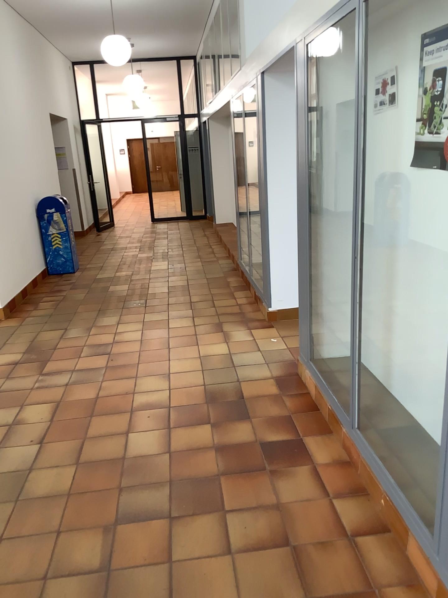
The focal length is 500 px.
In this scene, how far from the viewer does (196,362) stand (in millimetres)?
3867

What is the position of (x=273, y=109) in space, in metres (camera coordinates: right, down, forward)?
(0.42, -1.53, 4.16)

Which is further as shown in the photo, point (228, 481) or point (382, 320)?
point (382, 320)

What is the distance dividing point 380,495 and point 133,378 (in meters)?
2.00

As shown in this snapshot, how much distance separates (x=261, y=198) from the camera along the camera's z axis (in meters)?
4.45

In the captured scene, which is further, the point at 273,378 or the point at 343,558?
the point at 273,378

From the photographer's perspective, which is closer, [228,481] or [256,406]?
[228,481]

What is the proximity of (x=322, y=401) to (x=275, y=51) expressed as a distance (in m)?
2.33

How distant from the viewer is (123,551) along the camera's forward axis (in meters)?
2.07

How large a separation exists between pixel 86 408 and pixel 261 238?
223 cm

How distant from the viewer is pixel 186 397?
131 inches

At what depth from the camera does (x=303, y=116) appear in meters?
2.96

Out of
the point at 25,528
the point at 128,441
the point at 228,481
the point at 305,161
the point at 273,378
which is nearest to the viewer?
the point at 25,528

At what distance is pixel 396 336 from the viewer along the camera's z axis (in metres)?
2.80

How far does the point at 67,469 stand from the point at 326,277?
199 centimetres

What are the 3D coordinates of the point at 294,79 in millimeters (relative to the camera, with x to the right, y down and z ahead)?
(419, -1255, 2926)

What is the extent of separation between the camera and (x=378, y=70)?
2.71 metres

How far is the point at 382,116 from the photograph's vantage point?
108 inches

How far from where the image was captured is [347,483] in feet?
7.81

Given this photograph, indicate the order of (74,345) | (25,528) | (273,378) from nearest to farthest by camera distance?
(25,528) → (273,378) → (74,345)

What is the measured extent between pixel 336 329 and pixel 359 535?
1.61 metres

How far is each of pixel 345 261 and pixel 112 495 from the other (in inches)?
79.6

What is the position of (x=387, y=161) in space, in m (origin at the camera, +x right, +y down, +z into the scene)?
(0.92, -0.73, 2.77)
